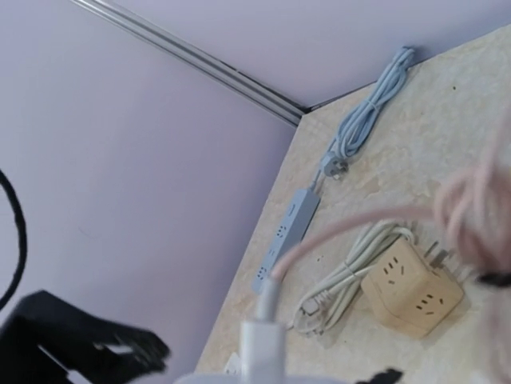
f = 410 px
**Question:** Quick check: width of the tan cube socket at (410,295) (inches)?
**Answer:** about 2.8 inches

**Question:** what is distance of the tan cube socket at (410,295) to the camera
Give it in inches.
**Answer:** about 11.7 inches

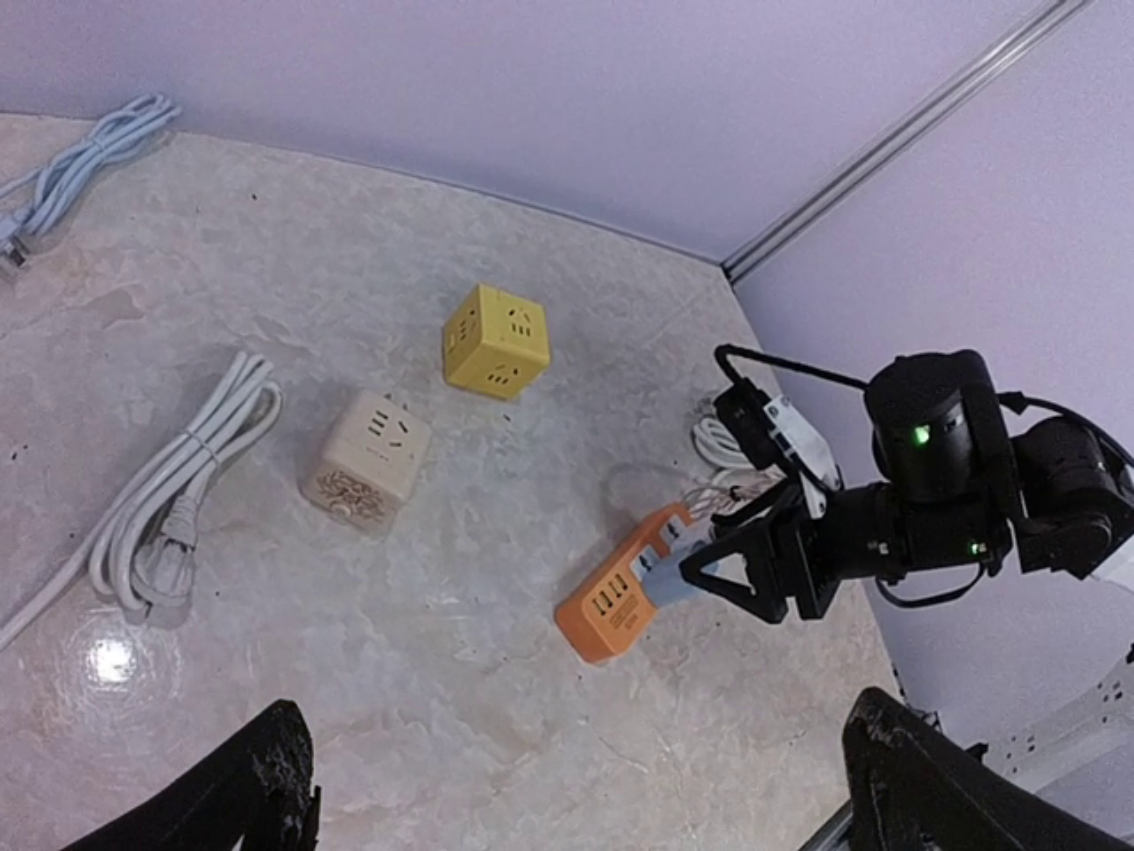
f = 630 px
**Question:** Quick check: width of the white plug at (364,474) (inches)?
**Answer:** about 2.2 inches

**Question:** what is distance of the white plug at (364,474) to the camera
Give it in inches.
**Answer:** about 12.9 inches

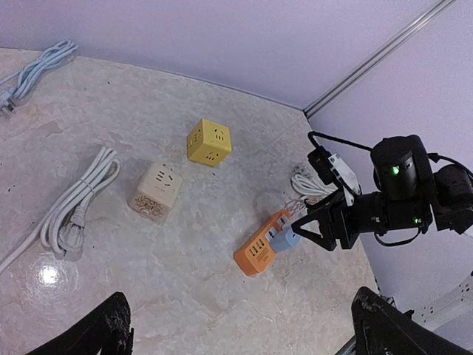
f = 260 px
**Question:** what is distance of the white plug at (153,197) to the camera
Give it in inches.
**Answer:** about 13.0 inches

